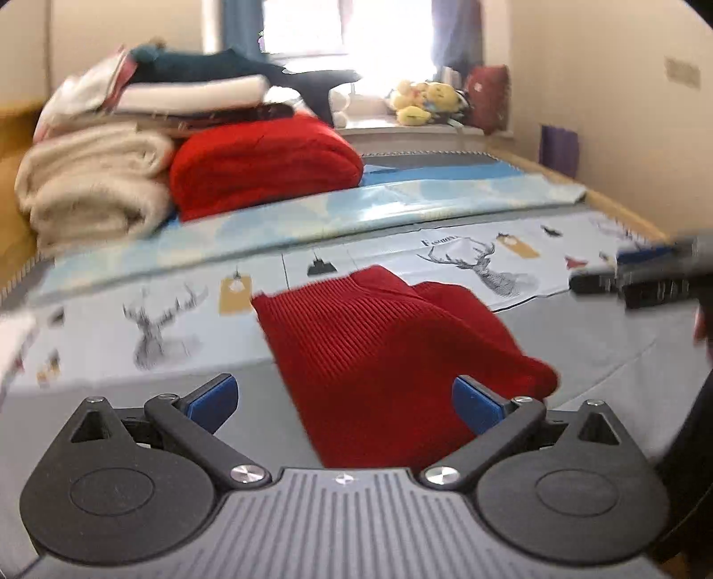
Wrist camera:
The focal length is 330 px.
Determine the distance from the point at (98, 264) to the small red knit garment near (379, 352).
Roughly 86.3 cm.
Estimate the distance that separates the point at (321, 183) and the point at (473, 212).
Estimated: 45.7 cm.
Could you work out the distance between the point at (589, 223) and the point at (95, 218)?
I'd say 156.1 cm.
